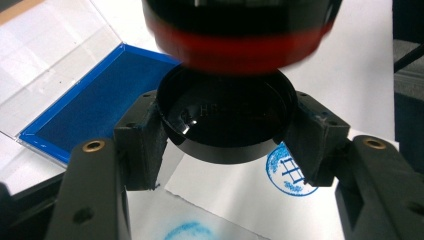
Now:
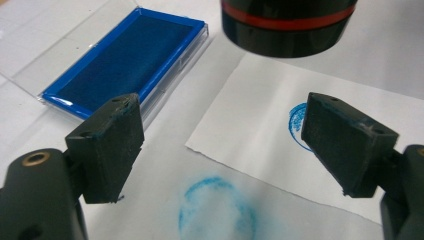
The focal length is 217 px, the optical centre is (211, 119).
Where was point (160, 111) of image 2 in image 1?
hidden
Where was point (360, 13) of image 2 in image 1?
[332, 52]
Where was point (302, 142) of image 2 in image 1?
[278, 184]
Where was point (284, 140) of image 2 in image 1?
[261, 181]
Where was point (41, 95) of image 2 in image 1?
[18, 136]
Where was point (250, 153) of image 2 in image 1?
[228, 196]
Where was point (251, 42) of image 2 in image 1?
moved
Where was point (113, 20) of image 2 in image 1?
[98, 53]
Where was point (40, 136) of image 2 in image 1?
[15, 178]
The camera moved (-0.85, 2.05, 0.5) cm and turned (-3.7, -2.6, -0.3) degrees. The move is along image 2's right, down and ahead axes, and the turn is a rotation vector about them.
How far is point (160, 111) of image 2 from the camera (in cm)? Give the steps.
Match in image 1: hidden, so can't triangulate
Depth: about 17.5 cm
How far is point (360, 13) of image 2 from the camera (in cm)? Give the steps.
Match in image 1: (332, 52)
Lens distortion: small
With the camera's turn undone = (332, 52) rotated by (3.7, 2.6, 0.3) degrees = (349, 35)
Shift in y = 35 - 13 = 22 px
Pixels from centre = 35 - 119 = -84 px
Depth = (focal length * move down - pixels from centre * move ahead) / shift = (217 * 2.05 - (-84) * 0.5) / 22 = (444.85 - (-42)) / 22 = 486.85 / 22 = 22.1 cm
